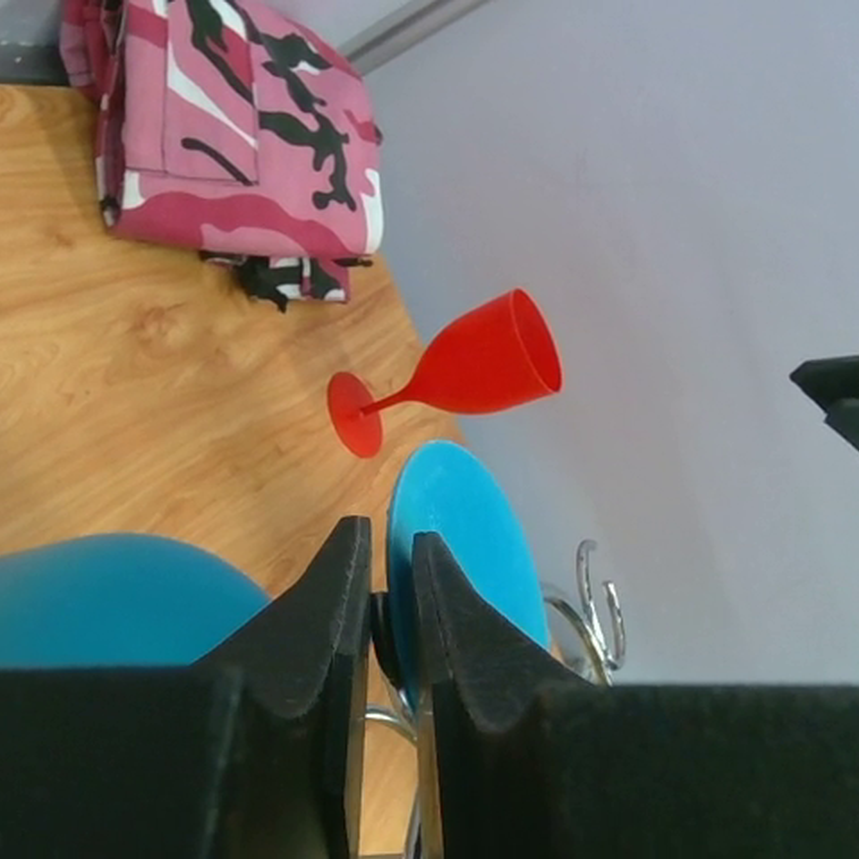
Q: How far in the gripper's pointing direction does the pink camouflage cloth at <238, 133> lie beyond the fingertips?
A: 0.375 m
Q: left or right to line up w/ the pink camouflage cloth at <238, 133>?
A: left
